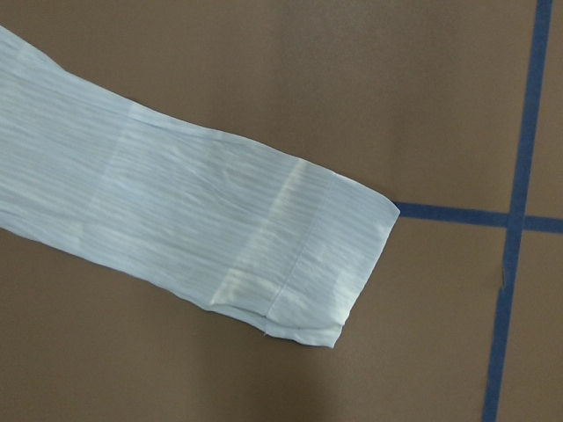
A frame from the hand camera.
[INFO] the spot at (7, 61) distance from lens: 299 millimetres
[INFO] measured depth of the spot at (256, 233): 285 millimetres
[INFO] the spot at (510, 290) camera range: 275 millimetres
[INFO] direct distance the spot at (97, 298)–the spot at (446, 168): 266 millimetres
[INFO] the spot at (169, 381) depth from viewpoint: 299 millimetres
